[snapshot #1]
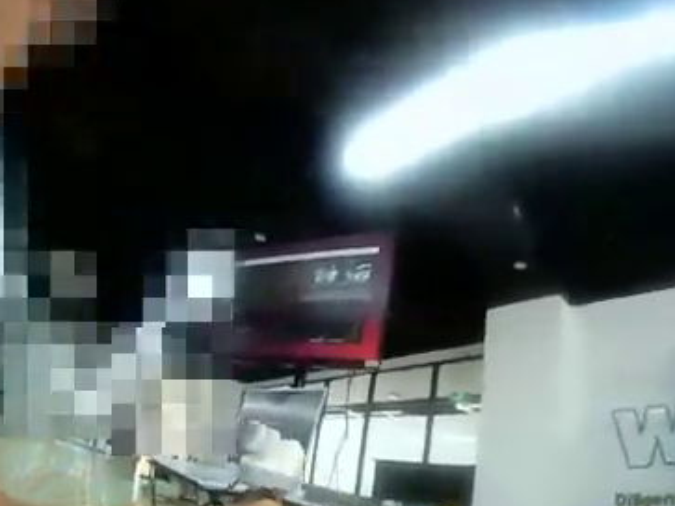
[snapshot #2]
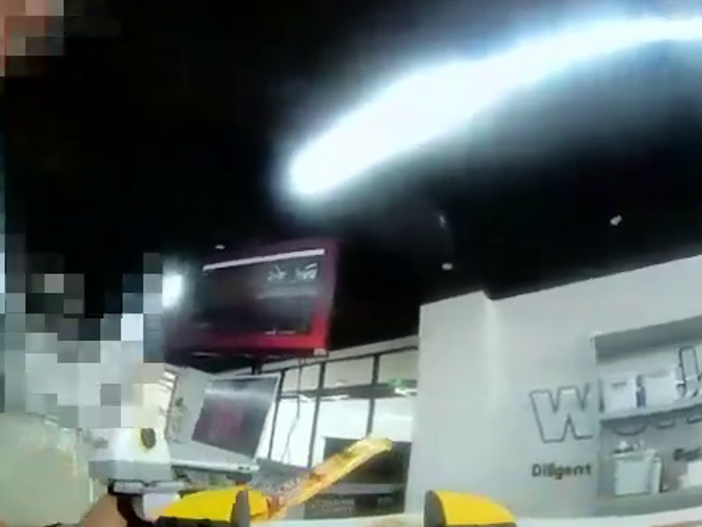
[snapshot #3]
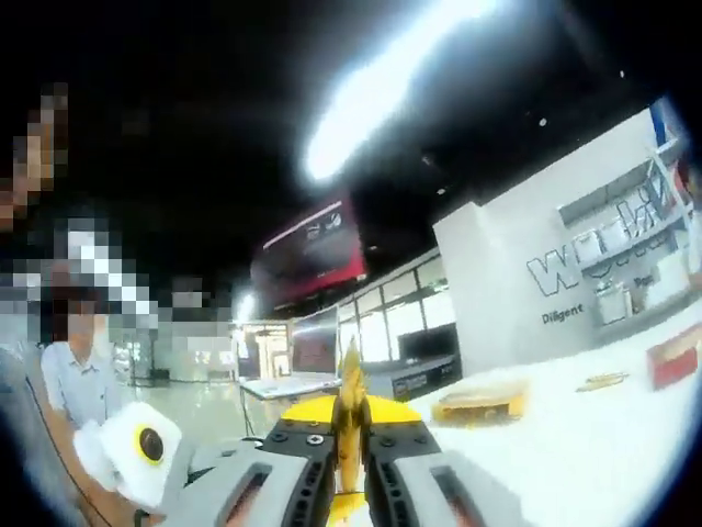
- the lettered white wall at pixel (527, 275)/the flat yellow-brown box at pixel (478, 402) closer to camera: the flat yellow-brown box
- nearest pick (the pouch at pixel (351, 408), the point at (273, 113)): the pouch at pixel (351, 408)
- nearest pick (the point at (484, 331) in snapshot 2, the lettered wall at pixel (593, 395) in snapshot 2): the lettered wall at pixel (593, 395) in snapshot 2
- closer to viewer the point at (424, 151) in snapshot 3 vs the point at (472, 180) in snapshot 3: the point at (424, 151) in snapshot 3
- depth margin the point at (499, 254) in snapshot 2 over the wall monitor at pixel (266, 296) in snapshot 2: 2.01 m
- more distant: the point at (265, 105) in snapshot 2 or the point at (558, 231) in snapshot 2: the point at (558, 231) in snapshot 2
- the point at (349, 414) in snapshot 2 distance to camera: 4.15 m
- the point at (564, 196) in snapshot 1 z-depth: 2.38 m
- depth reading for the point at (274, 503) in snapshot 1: 0.37 m
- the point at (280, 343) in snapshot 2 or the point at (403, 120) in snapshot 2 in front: the point at (280, 343) in snapshot 2
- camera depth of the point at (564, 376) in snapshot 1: 2.54 m
